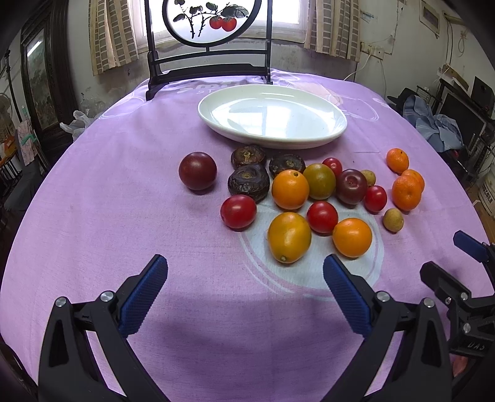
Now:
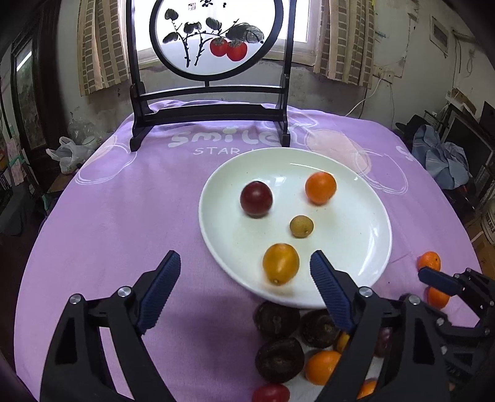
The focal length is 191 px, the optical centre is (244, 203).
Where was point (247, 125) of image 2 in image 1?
[239, 79]
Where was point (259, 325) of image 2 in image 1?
[233, 159]
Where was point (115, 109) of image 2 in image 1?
[125, 87]
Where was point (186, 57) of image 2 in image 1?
[191, 31]
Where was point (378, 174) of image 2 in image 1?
[348, 107]
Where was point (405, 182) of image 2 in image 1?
[376, 116]
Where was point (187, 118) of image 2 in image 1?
[191, 76]
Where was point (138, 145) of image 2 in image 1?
[152, 96]
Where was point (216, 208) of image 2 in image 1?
[210, 111]
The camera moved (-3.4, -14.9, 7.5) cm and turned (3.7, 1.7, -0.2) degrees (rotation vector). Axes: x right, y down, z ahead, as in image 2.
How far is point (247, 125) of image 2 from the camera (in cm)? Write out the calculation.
Match in image 1: (239, 79)
Lens distortion: too large to triangulate
Depth by eye ≈ 42.6 cm
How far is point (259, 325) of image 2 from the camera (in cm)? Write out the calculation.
Match in image 1: (233, 159)
Lens distortion: too large to triangulate
Depth by eye ≈ 14.8 cm
